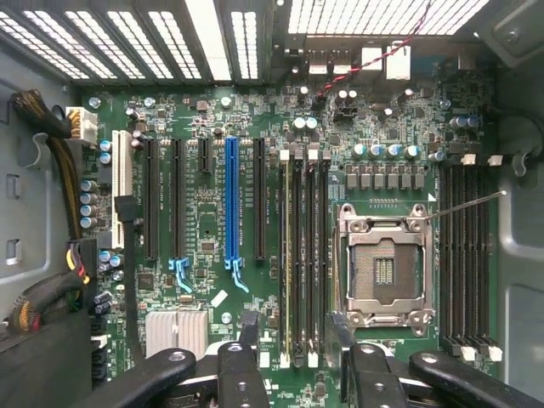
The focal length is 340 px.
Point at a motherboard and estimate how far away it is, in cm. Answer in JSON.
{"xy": [287, 199], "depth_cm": 25.4}
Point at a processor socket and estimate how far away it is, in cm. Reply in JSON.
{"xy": [388, 251], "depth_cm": 25.7}
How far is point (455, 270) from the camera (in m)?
0.257
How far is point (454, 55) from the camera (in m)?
0.243
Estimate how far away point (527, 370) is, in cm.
23.8
